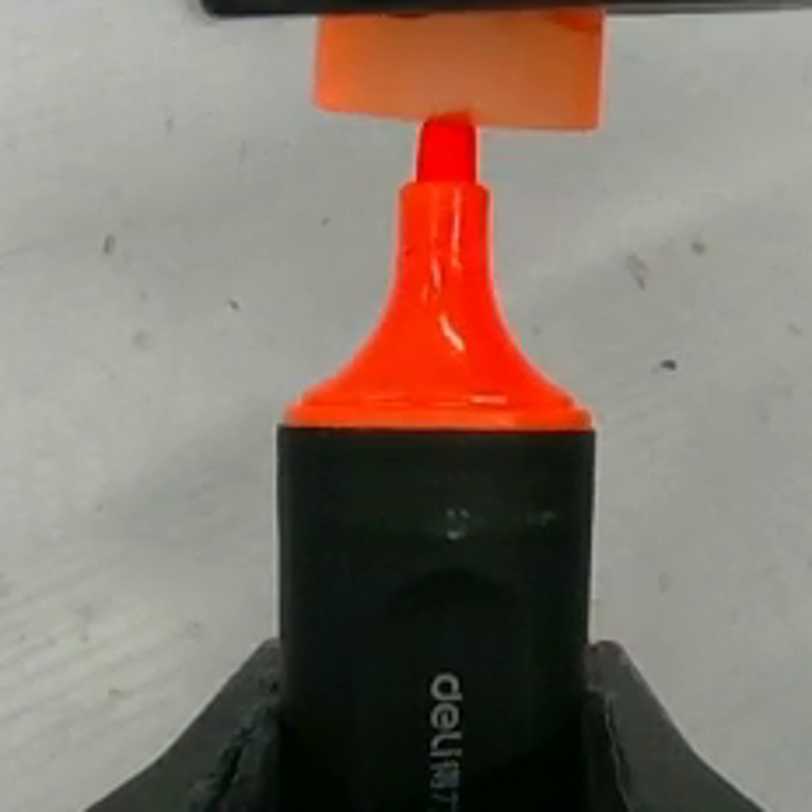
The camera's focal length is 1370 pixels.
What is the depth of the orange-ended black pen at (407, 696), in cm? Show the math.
True span ≈ 2.5 cm
Endpoints: (285, 696), (582, 696)
Span in pixels = 582 - 285 = 297 px
Distance = focal length · true span / span in pixels = 1370 · 2.5 / 297 = 11.5 cm
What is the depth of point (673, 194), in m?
0.281
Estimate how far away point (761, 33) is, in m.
0.299
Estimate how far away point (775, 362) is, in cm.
27.7
